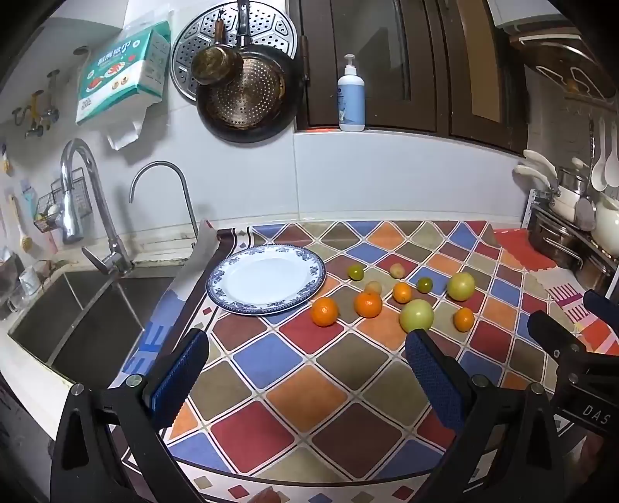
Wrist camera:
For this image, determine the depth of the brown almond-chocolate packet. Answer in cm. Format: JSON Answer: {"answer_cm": null}
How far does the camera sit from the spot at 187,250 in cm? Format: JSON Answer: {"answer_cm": 56}
